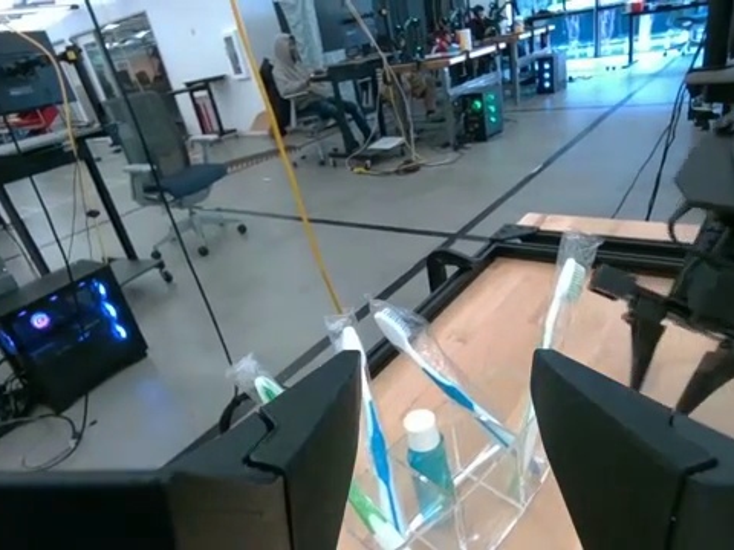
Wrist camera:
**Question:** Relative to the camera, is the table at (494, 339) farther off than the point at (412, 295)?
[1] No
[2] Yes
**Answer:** [1] No

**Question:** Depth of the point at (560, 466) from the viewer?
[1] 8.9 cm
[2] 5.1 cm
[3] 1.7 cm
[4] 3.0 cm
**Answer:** [1] 8.9 cm

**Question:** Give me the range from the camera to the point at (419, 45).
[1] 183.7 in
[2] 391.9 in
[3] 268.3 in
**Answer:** [1] 183.7 in

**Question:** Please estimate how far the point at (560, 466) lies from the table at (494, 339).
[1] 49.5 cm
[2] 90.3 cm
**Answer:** [1] 49.5 cm

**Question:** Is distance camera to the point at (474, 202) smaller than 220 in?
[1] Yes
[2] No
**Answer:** [1] Yes

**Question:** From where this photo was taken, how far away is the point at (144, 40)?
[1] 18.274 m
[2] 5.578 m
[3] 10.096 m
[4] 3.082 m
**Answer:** [2] 5.578 m

